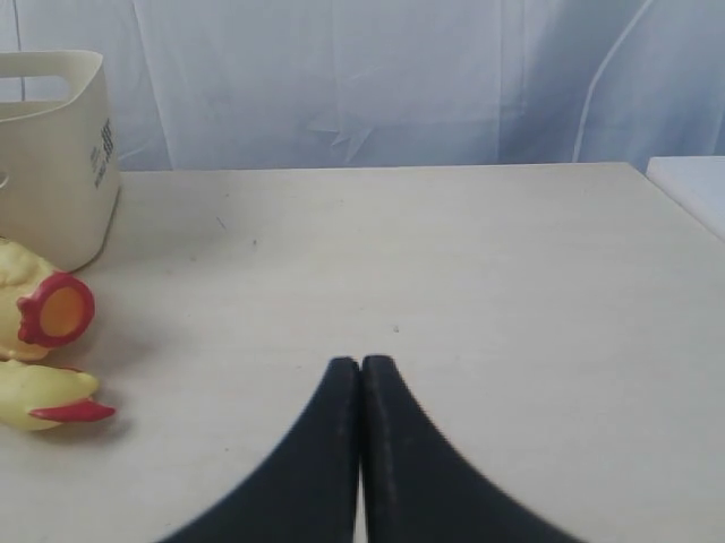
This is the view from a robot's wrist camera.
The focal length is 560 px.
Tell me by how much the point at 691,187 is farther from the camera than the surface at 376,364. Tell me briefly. It's 480mm farther away.
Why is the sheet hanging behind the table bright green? It isn't green; the sheet behind the table is a pale bluish white.
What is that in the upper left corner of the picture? It's a cream-coloured bin or basket with a handle opening near its rim.
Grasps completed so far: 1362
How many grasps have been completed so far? 1362 grasps
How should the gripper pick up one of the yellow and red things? Close the jaws gently around its yellow body and lift slowly, so that it isn't squashed or dropped.
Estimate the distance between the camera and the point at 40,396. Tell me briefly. 327mm, roughly.
